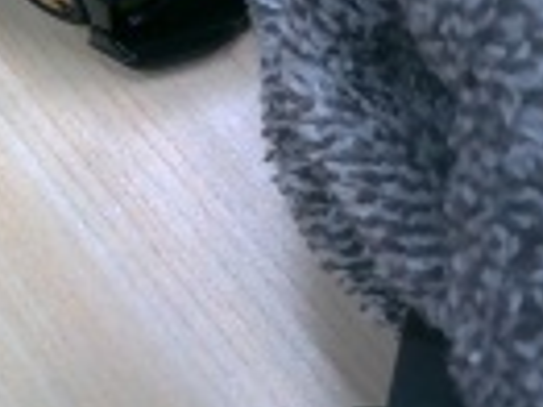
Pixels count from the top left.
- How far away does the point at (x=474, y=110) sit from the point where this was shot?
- 8.4 centimeters.
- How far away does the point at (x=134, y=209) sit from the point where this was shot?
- 13.8 centimeters.
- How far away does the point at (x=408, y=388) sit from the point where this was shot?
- 8.3 centimeters.
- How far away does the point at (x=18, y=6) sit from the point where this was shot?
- 15.9 centimeters.
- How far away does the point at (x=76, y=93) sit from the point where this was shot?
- 14.9 centimeters.
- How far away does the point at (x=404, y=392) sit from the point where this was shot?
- 8.2 centimeters.
